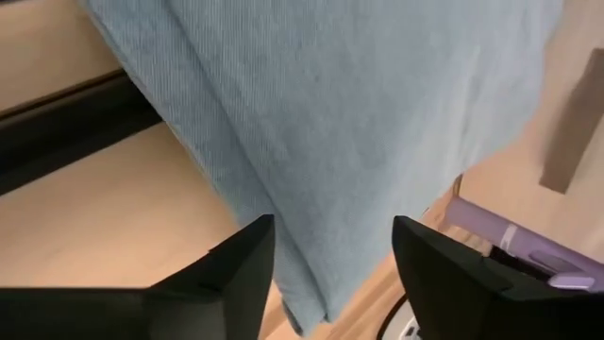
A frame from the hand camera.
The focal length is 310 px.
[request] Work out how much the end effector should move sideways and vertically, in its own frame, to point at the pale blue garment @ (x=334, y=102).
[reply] right: 1 mm / up: 41 mm
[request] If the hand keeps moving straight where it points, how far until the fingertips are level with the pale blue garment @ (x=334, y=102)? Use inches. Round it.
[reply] 1 inch
